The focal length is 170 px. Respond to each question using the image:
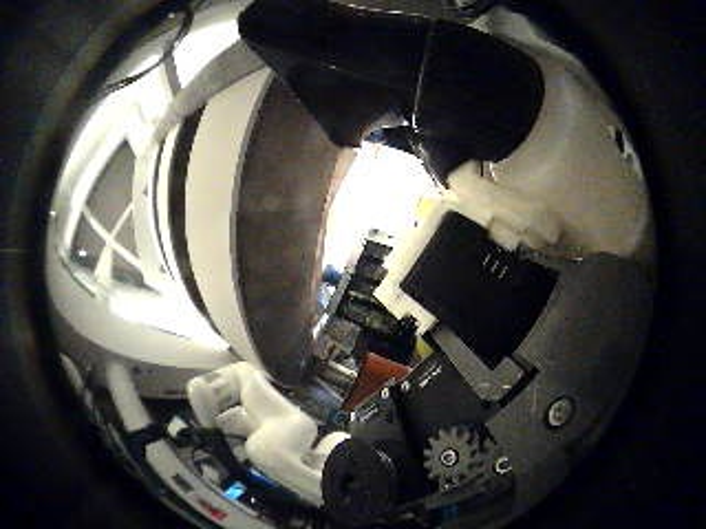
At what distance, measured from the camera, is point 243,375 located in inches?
11.56

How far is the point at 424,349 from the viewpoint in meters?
0.665

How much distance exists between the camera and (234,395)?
259 mm
